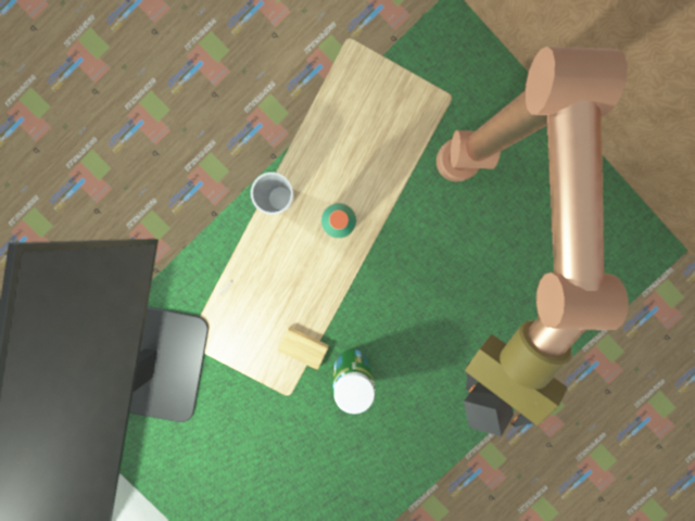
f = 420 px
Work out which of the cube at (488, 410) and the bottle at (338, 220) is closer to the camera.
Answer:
Should be the cube.
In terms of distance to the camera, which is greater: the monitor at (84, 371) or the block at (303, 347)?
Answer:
The block, it's more distant.
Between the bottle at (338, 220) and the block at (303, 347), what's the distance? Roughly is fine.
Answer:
They're about 29 centimeters apart.
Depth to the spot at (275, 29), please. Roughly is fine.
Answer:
That's 145 centimeters.
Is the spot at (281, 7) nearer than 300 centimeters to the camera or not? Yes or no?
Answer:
yes
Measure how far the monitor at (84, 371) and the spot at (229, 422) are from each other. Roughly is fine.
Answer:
That's roughly 36 centimeters.
